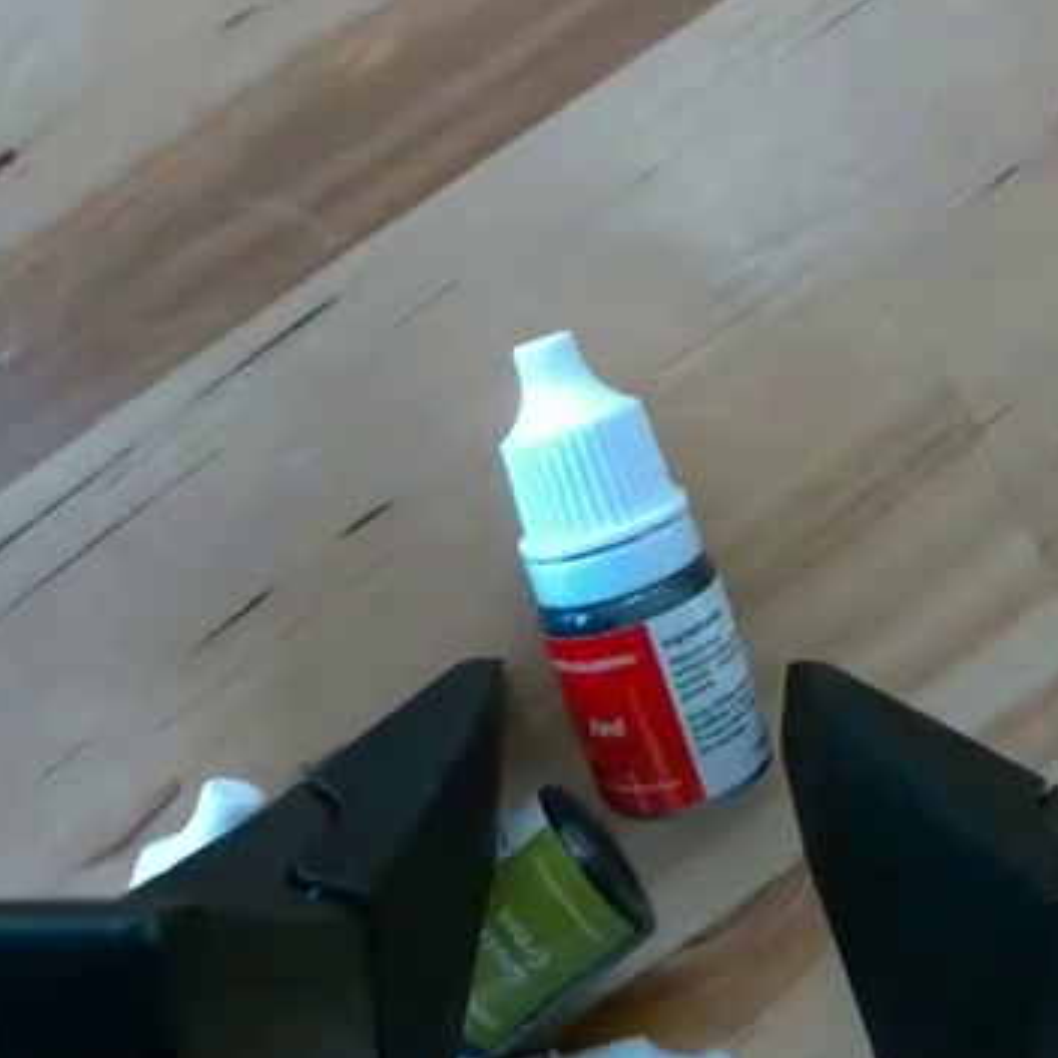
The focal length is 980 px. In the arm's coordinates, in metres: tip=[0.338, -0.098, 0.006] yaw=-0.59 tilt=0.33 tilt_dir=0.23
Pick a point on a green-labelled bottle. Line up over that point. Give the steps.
Green-labelled bottle: at (548, 924)
Going straight down, the gripper lands at: (659, 712)
Error right in the image ~ -0.015 m
Error up in the image ~ -0.019 m
Image right, in the arm's axes = (cos(yaw), sin(yaw)) = (cos(-0.59), sin(-0.59)) = (0.831, -0.556)
Image up, in the arm's axes = (-sin(yaw), cos(yaw)) = (0.556, 0.831)
Move = error right * image right + error up * image up = -0.015 * (0.831, -0.556) + (-0.019) * (0.556, 0.831) = (-0.023, -0.007) m
New position = tip + move = (0.338, -0.098) + (-0.023, -0.007) = (0.315, -0.105) m
Length of the move = sqrt((-0.023)**2 + (-0.007)**2) = 0.024 m
Lined up to begin with (within 0.02 m)? 0.024 >= 0.02, so no
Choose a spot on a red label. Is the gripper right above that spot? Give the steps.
Red label: at (626, 719)
Going straight down, the gripper lands at: (659, 712)
Error right in the image ~ -0.008 m
Error up in the image ~ 0.004 m
Image right, in the arm's axes = (cos(yaw), sin(yaw)) = (cos(-0.59), sin(-0.59)) = (0.831, -0.556)
Image up, in the arm's axes = (-sin(yaw), cos(yaw)) = (0.556, 0.831)
Move = error right * image right + error up * image up = -0.008 * (0.831, -0.556) + 0.004 * (0.556, 0.831) = (-0.004, 0.008) m
New position = tip + move = (0.338, -0.098) + (-0.004, 0.008) = (0.334, -0.090) m
Length of the move = sqrt((-0.004)**2 + 0.008**2) = 0.009 m
Lined up (within 0.02 m)? 0.009 < 0.02, so yes
